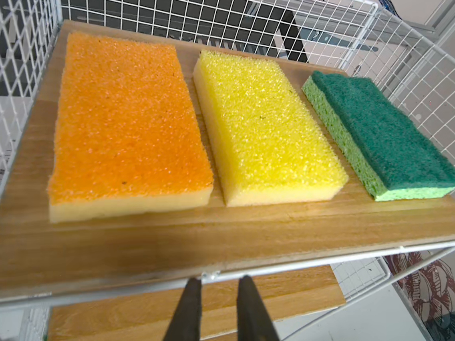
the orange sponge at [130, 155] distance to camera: 12.4 centimeters.
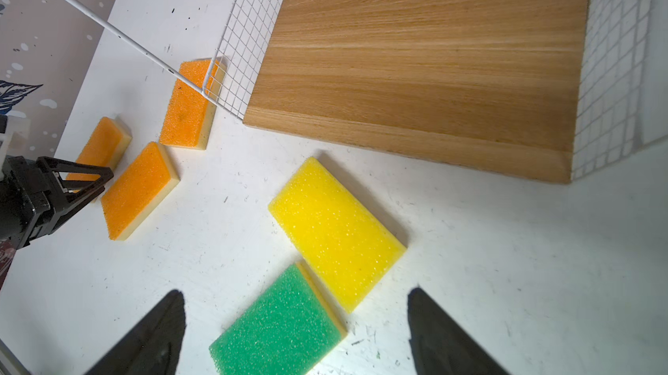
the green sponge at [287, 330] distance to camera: 22.8 centimeters.
